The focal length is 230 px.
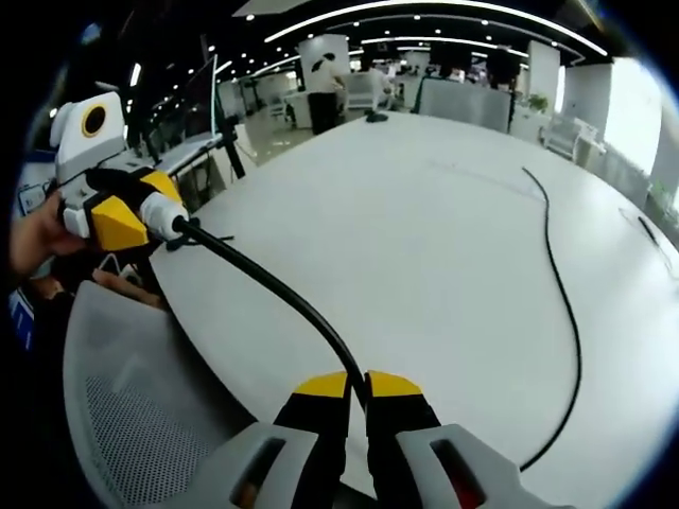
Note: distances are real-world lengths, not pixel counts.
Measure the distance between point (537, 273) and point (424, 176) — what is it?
0.30 m

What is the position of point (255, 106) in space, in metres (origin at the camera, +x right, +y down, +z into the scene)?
(-2.256, -3.762, 4.033)

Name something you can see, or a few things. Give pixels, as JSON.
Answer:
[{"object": "thin black round cable", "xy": [271, 284]}]

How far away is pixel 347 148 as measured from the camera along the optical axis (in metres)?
0.59

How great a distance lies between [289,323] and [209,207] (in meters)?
0.42

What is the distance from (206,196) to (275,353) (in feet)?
8.10

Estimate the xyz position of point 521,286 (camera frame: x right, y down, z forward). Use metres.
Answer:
(0.222, 0.029, 0.228)

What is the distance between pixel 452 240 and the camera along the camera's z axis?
298mm

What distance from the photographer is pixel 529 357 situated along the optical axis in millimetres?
168

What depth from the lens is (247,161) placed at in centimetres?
184.0

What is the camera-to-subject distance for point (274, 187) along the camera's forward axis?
0.48 meters

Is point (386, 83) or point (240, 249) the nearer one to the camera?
point (240, 249)

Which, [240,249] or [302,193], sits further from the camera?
[302,193]

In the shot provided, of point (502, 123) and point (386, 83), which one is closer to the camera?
point (502, 123)

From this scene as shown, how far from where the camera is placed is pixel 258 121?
13.347 ft

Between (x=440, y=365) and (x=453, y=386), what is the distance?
0.03 m

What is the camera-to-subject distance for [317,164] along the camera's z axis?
531 mm

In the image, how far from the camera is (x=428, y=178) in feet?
1.39
